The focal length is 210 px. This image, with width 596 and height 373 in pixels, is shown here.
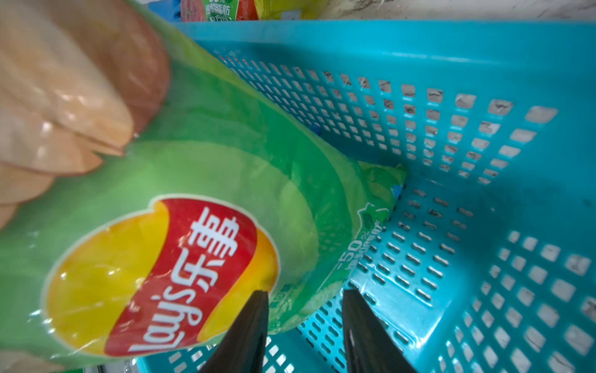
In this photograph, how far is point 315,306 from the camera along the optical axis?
0.475 ft

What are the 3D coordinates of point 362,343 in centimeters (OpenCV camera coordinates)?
(1.9, 4.4, 6.2)

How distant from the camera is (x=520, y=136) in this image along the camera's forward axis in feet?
0.260

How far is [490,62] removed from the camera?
0.061m

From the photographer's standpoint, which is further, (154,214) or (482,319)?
(482,319)

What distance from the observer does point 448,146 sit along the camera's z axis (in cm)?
11.1

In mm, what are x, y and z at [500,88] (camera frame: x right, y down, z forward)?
(63, -28, 65)

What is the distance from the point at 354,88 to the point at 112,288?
123 mm

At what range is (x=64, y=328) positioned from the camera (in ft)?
0.210

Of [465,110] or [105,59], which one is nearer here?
[105,59]

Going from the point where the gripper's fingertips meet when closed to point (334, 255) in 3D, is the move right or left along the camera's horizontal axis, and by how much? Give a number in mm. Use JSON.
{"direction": "right", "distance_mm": 19}

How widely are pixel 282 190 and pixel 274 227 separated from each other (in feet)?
0.049

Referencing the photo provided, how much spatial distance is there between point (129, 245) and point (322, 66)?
10.4 cm

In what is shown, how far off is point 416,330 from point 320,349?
9.0 centimetres

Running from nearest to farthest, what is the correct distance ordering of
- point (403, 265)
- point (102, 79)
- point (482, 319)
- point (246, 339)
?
1. point (102, 79)
2. point (246, 339)
3. point (482, 319)
4. point (403, 265)

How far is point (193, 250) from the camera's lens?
73 millimetres

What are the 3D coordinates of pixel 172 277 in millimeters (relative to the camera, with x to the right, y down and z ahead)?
(-45, 30, 73)

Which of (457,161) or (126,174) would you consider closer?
(126,174)

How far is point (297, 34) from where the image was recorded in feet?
0.336

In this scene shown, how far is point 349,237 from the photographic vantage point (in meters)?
0.118

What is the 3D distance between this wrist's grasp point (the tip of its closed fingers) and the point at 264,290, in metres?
0.018

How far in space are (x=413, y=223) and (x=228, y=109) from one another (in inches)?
5.99

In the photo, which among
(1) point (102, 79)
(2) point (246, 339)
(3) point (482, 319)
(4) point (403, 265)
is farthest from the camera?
(4) point (403, 265)

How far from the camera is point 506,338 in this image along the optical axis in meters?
0.099

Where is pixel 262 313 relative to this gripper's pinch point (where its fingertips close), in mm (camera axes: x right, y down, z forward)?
(-16, -2, -11)

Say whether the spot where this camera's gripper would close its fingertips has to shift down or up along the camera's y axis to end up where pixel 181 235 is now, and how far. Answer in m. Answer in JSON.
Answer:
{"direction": "up", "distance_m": 0.035}

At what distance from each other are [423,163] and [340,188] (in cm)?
7.7
